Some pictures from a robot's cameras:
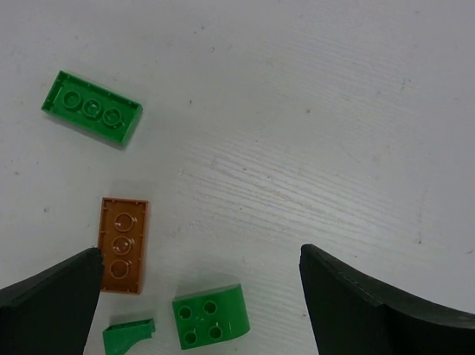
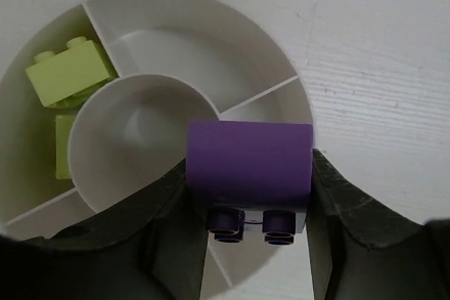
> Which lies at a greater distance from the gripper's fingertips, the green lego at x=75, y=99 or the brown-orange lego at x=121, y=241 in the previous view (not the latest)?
The green lego.
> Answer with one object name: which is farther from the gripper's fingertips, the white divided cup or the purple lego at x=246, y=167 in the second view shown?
The white divided cup.
